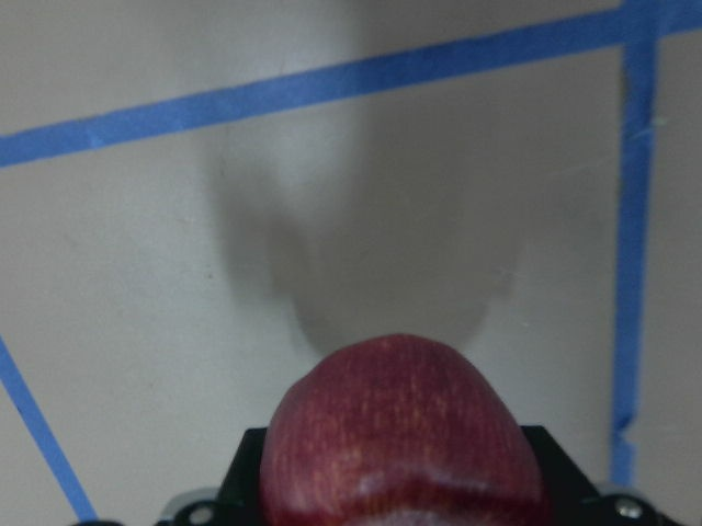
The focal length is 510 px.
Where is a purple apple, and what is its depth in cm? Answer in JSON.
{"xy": [393, 435], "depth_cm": 11.2}
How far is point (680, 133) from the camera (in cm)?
15.5
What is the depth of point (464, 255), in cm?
17.4
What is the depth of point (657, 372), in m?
0.19
